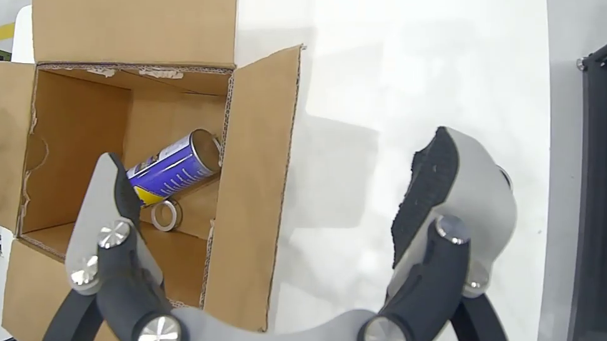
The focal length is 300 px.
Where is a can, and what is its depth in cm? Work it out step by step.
Position in the image: (185, 162)
Edges: (165, 147), (188, 186)
Span in pixels = sqrt((188 - 165)**2 + (186 - 147)**2) = 45 px
Actual span ~ 6.1 cm
Depth = focal length * actual span / span in pixels = 300 * 6.1 / 45 = 40.7 cm
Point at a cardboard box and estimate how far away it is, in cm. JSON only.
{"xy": [133, 24], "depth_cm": 30.3}
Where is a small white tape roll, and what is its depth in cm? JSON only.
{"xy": [174, 210], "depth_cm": 46.0}
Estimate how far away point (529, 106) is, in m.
0.310
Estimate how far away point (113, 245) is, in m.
0.078
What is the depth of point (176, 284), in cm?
32.9
